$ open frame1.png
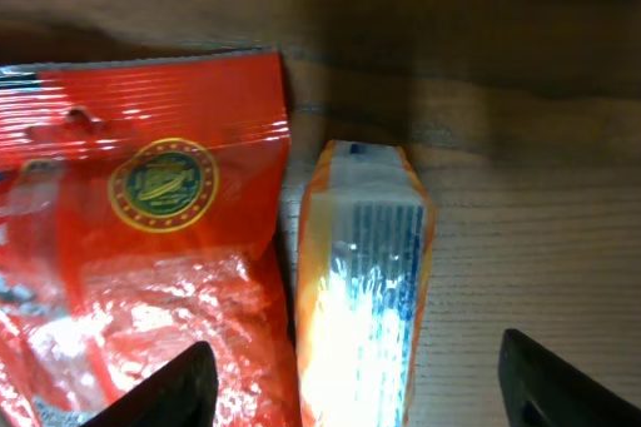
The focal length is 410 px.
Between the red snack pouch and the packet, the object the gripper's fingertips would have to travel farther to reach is the red snack pouch.
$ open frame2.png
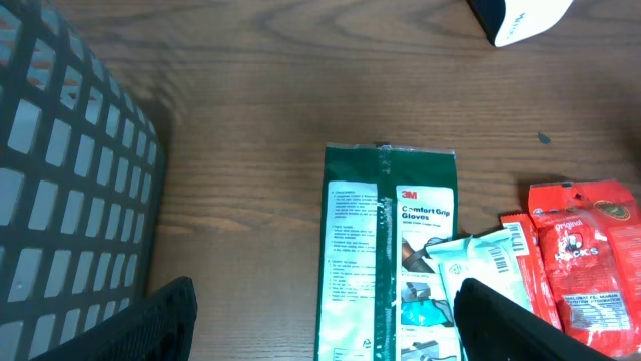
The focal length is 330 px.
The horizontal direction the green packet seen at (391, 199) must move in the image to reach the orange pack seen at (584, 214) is right.
